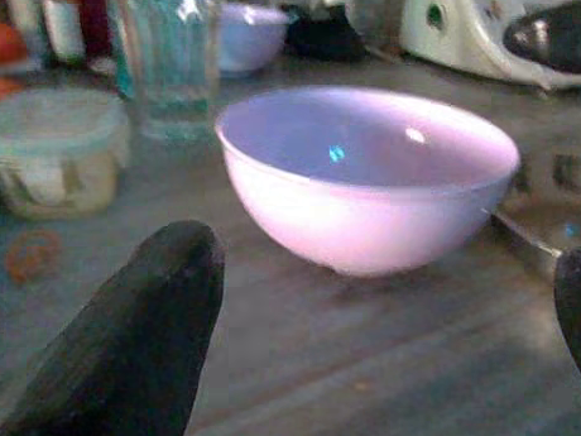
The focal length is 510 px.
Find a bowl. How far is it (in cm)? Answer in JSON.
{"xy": [402, 169], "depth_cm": 29.8}
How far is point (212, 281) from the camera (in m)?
0.093
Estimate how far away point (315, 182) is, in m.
0.190
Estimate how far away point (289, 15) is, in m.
0.656
